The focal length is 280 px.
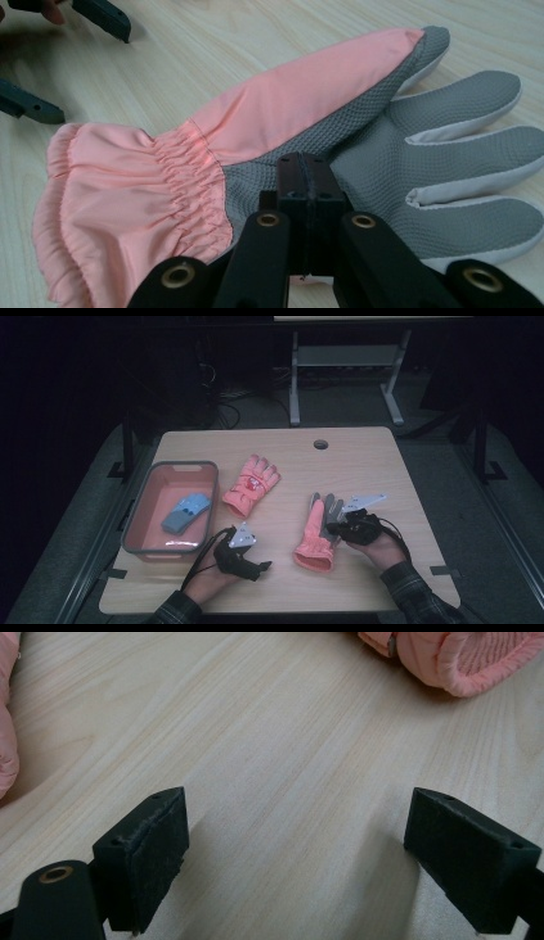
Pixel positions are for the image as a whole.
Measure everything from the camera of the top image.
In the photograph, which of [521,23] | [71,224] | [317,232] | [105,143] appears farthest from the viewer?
[521,23]

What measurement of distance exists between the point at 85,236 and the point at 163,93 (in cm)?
11.0

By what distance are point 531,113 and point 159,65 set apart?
233mm

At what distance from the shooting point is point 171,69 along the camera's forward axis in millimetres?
200

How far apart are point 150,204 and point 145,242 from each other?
0.066 feet

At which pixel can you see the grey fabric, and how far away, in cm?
(358, 154), 12.4 cm

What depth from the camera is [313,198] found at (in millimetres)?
78

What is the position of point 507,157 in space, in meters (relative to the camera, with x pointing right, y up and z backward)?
(0.096, -0.001, -0.112)

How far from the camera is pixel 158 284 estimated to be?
0.181 feet

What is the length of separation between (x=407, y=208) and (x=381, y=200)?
0.012m

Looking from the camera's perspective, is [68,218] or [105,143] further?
[105,143]

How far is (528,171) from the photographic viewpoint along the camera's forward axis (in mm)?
106

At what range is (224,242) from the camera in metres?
0.105

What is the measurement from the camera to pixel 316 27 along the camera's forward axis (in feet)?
0.658

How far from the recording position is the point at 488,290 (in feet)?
0.172

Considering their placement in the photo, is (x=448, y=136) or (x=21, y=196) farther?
(x=21, y=196)

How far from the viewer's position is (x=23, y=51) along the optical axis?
0.772 ft

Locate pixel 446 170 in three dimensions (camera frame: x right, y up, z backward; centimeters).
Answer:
(7.5, -0.7, -11.9)
